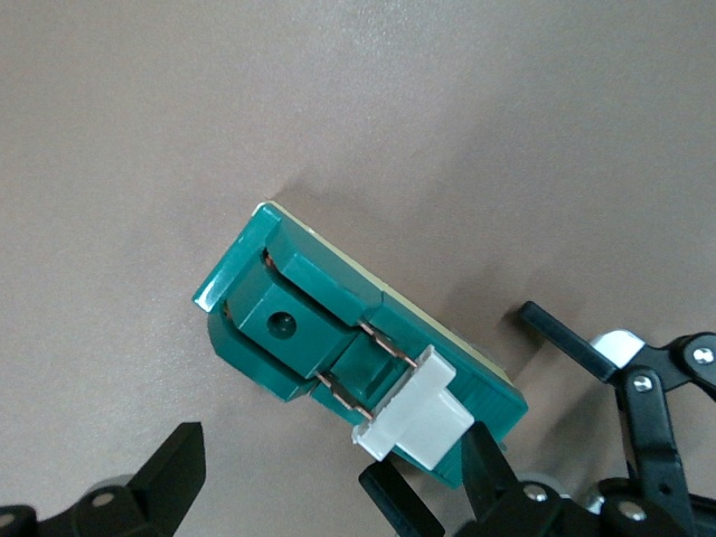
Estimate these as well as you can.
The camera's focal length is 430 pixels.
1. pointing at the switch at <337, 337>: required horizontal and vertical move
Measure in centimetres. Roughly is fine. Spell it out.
right zero centimetres, up four centimetres
